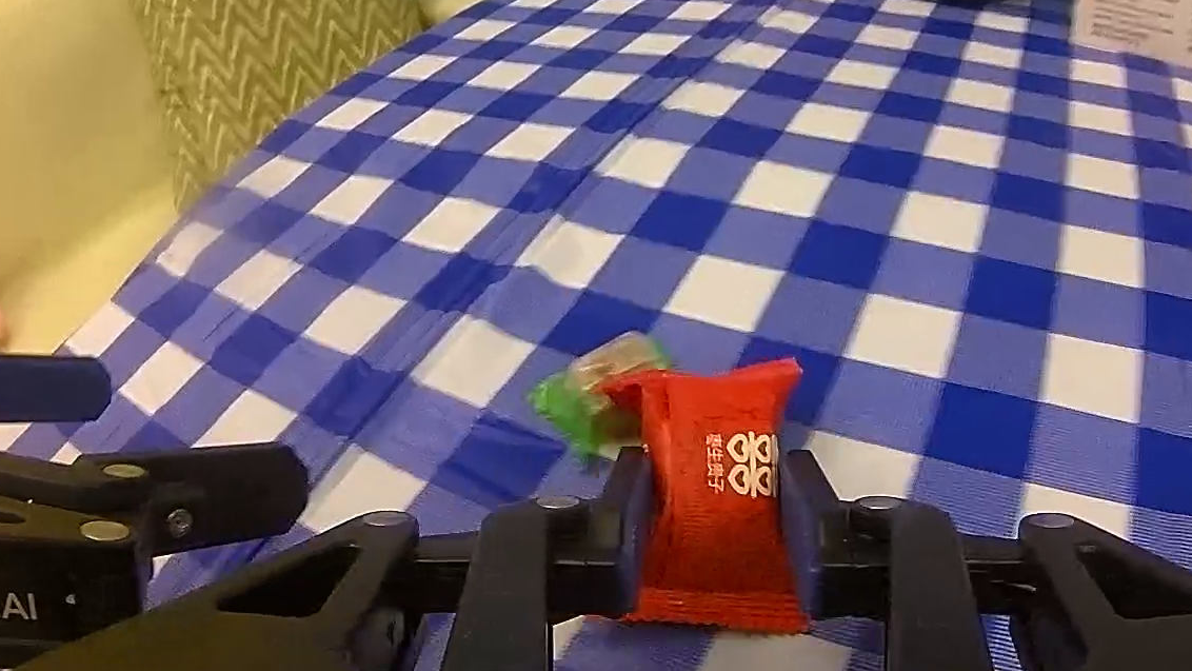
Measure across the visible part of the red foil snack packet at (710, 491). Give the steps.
Physical size ~ 4.8 cm
Edges: (707, 376), (715, 626)
Apparent size = sqrt((715 - 707)**2 + (626 - 376)**2) = 250 px
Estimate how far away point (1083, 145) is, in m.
0.29
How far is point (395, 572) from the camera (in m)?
0.08
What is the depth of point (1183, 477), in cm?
17.1
